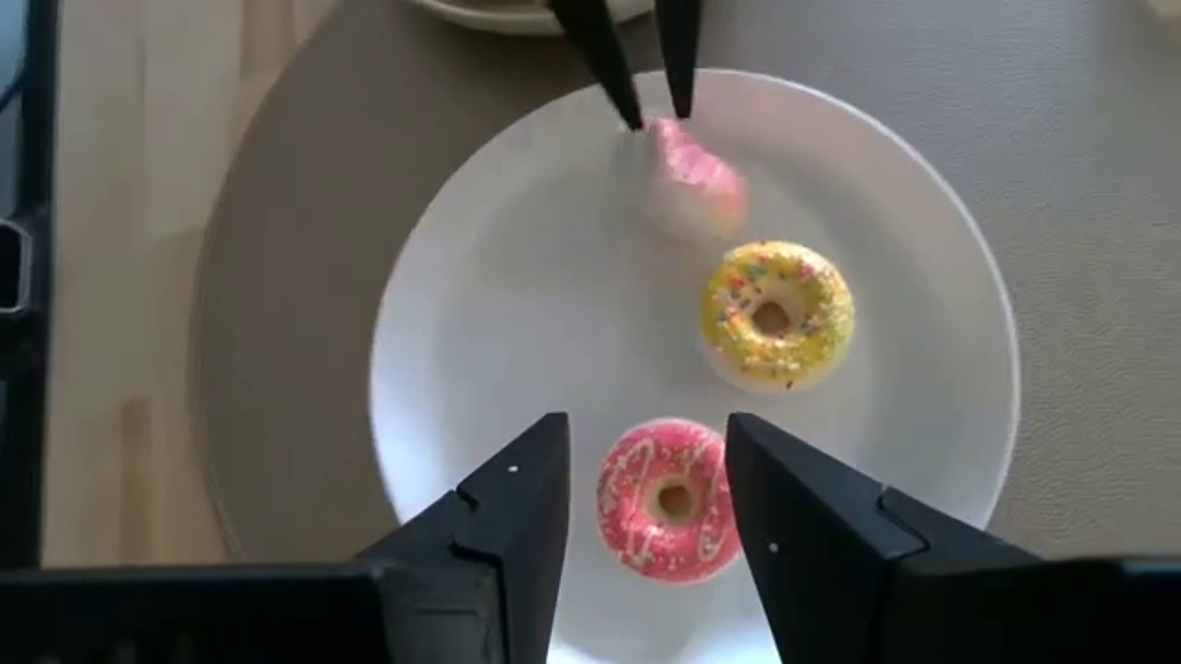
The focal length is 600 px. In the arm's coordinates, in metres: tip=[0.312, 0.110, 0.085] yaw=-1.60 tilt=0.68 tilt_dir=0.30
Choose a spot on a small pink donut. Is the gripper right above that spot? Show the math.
Small pink donut: pixel (667, 508)
Spot straight below the gripper: (696, 459)
Gap right in the picture ≈ -0.010 m
Gap up in the picture ≈ -0.013 m
Picture right, in the arm's axes = (cos(yaw), sin(yaw)) = (cos(-1.60), sin(-1.60)) = (-0.029, -1.000)
Picture up, in the arm's axes = (-sin(yaw), cos(yaw)) = (1.000, -0.029)
Move = gap right · picture right + gap up · picture up = -0.010 · (-0.029, -1.000) + (-0.013) · (1.000, -0.029) = (-0.013, 0.010) m
Goal = tip + move = (0.312, 0.110) + (-0.013, 0.010) = (0.299, 0.120) m
Distance to move = √((-0.013)² + 0.010²) = 0.016 m
Lined up (within 0.02 m)? 0.016 < 0.02, so yes
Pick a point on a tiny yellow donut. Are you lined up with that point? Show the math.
Tiny yellow donut: pixel (777, 301)
Spot straight below the gripper: (696, 459)
Gap right in the picture ≈ 0.026 m
Gap up in the picture ≈ 0.047 m
Picture right, in the arm's axes = (cos(yaw), sin(yaw)) = (cos(-1.60), sin(-1.60)) = (-0.029, -1.000)
Picture up, in the arm's axes = (-sin(yaw), cos(yaw)) = (1.000, -0.029)
Move = gap right · picture right + gap up · picture up = 0.026 · (-0.029, -1.000) + 0.047 · (1.000, -0.029) = (0.046, -0.027) m
Goal = tip + move = (0.312, 0.110) + (0.046, -0.027) = (0.358, 0.083) m
Distance to move = √(0.046² + (-0.027)²) = 0.053 m
Lined up (within 0.02 m)? 0.053 ≥ 0.02, so no
